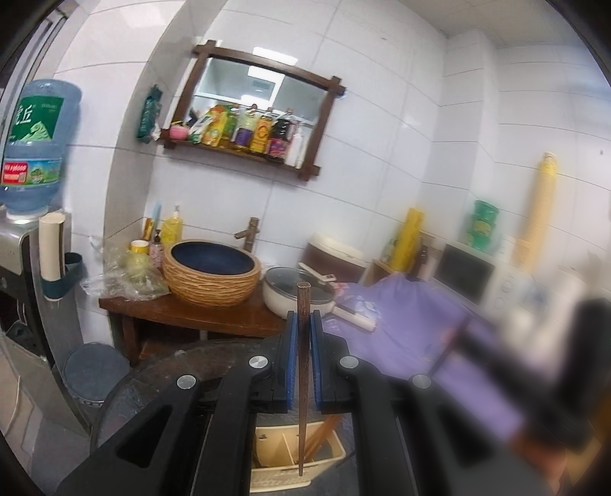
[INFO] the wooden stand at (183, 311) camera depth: 69.4 cm
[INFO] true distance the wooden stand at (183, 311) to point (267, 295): 30.6 cm
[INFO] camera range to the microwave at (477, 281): 80.2 cm
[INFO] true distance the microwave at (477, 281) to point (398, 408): 102.4 cm
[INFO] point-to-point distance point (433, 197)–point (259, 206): 99.5 cm
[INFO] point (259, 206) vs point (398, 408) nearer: Point (398, 408)
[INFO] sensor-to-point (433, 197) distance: 121.8 cm
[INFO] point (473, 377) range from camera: 58.8 cm
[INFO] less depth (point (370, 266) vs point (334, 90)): Point (334, 90)
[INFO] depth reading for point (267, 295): 83.9 cm
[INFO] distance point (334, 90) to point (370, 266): 102.4 cm
